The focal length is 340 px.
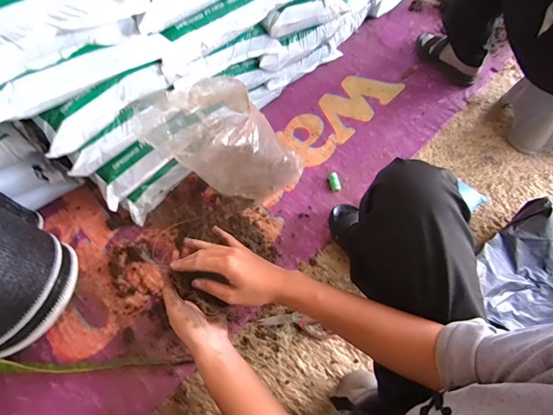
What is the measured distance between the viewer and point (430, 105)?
1.01m

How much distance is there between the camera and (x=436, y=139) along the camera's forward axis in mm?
951

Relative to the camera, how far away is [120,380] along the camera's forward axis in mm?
720

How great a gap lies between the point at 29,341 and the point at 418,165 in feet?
2.68

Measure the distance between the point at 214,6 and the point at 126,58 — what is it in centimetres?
23.4

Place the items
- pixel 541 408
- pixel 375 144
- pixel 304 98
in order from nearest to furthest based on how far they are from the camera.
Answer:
pixel 541 408, pixel 375 144, pixel 304 98

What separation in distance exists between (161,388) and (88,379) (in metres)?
0.15

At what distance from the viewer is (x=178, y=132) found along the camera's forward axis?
82.4 centimetres

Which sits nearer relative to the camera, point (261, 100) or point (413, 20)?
point (261, 100)

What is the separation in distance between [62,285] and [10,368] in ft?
0.69

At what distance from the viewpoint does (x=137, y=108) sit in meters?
0.74

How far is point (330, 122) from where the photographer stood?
39.99 inches

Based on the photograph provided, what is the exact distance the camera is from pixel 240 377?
407 millimetres

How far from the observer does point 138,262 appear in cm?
83.3

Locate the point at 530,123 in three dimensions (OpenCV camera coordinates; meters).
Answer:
(0.705, -0.232, 0.909)

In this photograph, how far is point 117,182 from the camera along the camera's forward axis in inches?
31.94

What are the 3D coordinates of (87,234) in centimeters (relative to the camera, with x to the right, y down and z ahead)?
(-48.2, 6.8, 87.3)

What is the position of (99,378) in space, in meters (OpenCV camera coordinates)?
(-0.368, 0.355, 0.719)

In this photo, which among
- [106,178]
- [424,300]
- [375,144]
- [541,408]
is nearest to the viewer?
[541,408]

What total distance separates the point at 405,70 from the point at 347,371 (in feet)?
2.92

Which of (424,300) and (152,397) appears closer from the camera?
(424,300)

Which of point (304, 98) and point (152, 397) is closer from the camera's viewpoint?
point (152, 397)

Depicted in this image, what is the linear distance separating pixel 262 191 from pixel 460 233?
54.1cm
